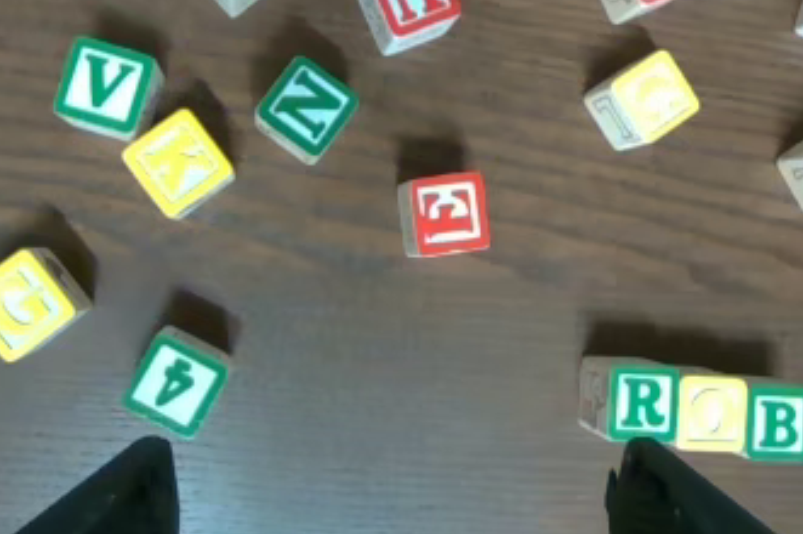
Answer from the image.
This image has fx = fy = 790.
1. If the red-lettered cube near (445, 224) were stacked directly on top of the yellow block near (175, 158), which way would the red-lettered cube near (445, 224) have to shift sideways in the image: left or right?
left
2. Cutting the photo along a vertical line between the yellow block near (175, 158) and the red-lettered cube near (445, 224), which half, right or left, would the red-lettered cube near (445, 224) end up in?
right
